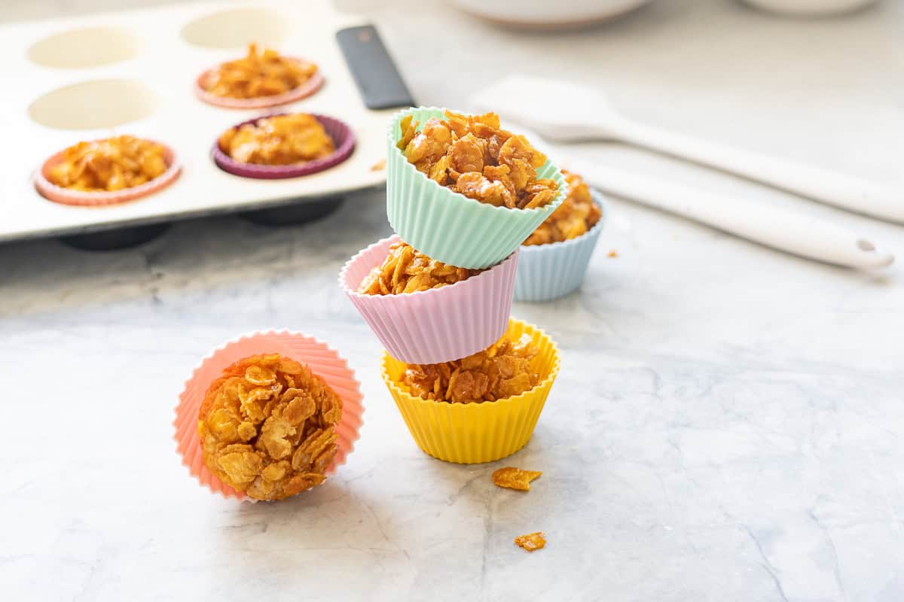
How far are the green silicone cupcake liner seen at (x=455, y=211) and the spot at (x=740, y=235) from each other, in inches? Leave out the unit.
9.1

How far are the spot at (x=252, y=360) and the blue silicone cupcake liner seen at (x=557, y=263) from each other, in inches? Leave out the unit.
6.4

How far are the white spatula seen at (x=728, y=214) and the pink silicone cupcake liner seen at (x=251, y=348) from each other, in inches? Leave out the unit.
10.0

How far are the purple silicone cupcake liner seen at (x=292, y=171) and the yellow silicone cupcake liner seen at (x=476, y=418) from each other, in inches? Leave out the unit.
8.0

How far are the spot at (x=600, y=282) and the spot at (x=885, y=134) from each other, in inches? Leave out the unit.
7.9

